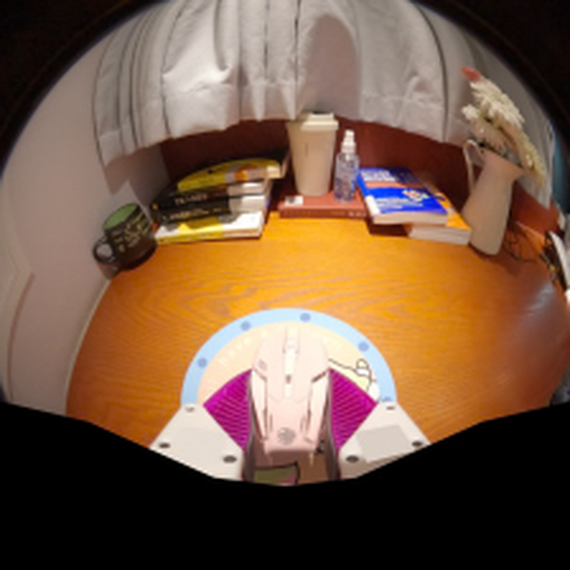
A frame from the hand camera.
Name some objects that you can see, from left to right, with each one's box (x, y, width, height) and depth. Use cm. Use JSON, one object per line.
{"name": "black mug", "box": [92, 204, 66, 66], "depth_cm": 30.2}
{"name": "black book", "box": [150, 178, 120, 31], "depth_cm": 36.8}
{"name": "yellow book", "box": [155, 209, 112, 35], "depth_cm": 35.4}
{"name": "yellow book", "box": [178, 150, 110, 41], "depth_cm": 35.4}
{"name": "round blue mouse pad", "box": [181, 308, 216, 97], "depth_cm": 23.4}
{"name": "red book", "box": [277, 188, 92, 31], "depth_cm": 38.7}
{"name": "white cup with lid", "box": [288, 112, 50, 84], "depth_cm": 30.1}
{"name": "clear spray bottle", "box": [333, 130, 26, 71], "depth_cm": 32.0}
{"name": "blue book", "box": [356, 168, 92, 56], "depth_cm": 34.9}
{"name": "yellow book", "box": [405, 186, 66, 58], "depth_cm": 31.1}

